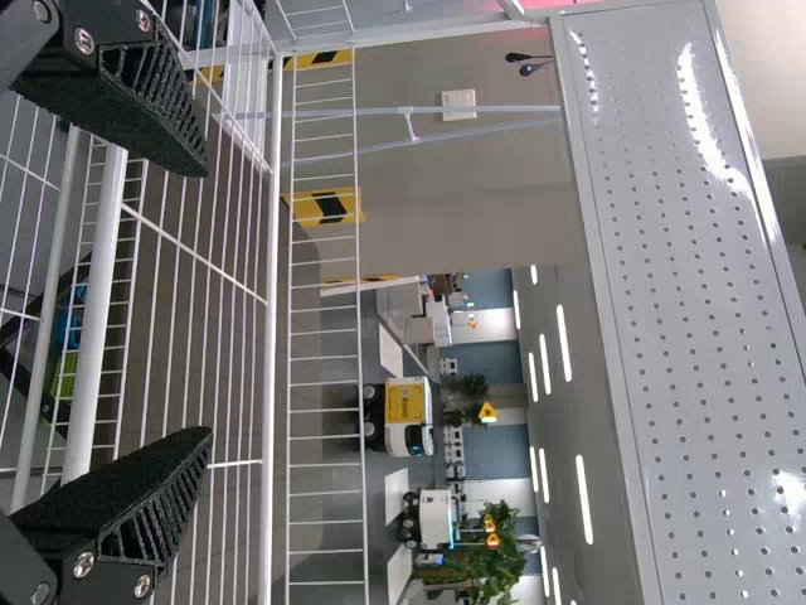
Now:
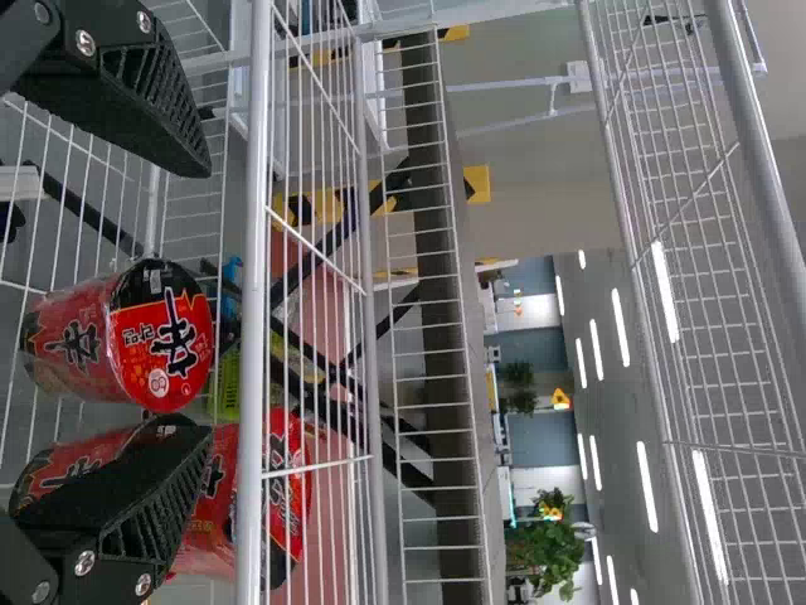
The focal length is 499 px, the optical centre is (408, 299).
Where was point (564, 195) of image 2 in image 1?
[520, 211]
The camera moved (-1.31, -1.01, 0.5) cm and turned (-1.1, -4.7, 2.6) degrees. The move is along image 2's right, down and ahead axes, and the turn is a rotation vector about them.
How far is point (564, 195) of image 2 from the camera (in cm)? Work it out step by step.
Same point in image 1: (520, 211)
Lens distortion: small
With the camera's turn undone = (520, 211) rotated by (1.1, 4.7, -2.6) degrees = (560, 193)
Disparity in x = 560 − 564 = -4 px, too small to triangulate
Estimated depth ≈ 173.9 cm
